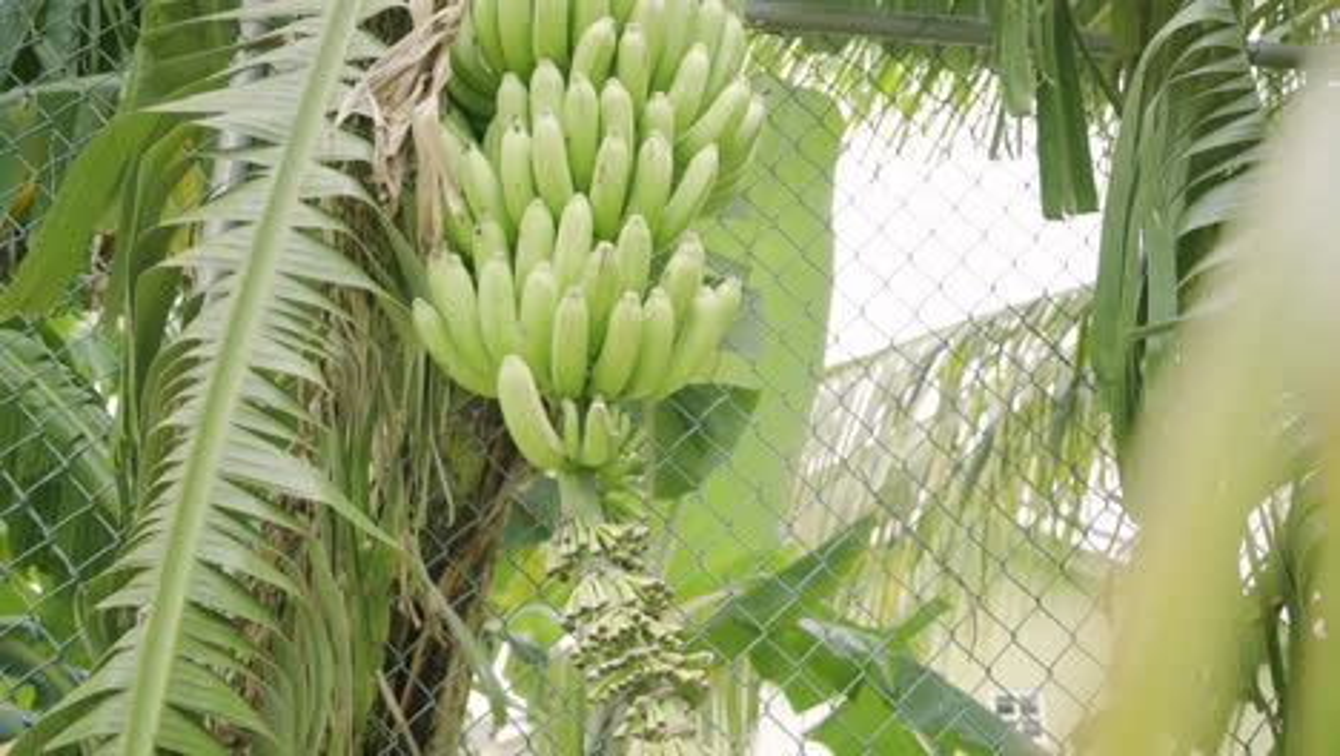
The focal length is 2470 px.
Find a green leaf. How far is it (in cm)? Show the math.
Pixel: (785, 319)
Edge pixels: (722, 582), (808, 90)
Size in the image = sqrt((808 - 722)**2 + (582 - 90)**2) = 499 px
Physical size ~ 77.9 cm
Depth = focal length * physical size / size in the image = 2470 * 77.9 / 499 = 385.6 cm
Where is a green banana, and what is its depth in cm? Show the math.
Pixel: (459, 310)
Edge pixels: (442, 256), (482, 373)
Size in the image = sqrt((482 - 442)**2 + (373 - 256)**2) = 124 px
Physical size ~ 12.8 cm
Depth = focal length * physical size / size in the image = 2470 * 12.8 / 124 = 255.0 cm
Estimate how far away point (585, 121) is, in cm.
258.1
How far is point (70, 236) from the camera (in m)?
2.67
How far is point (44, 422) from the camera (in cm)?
315.6
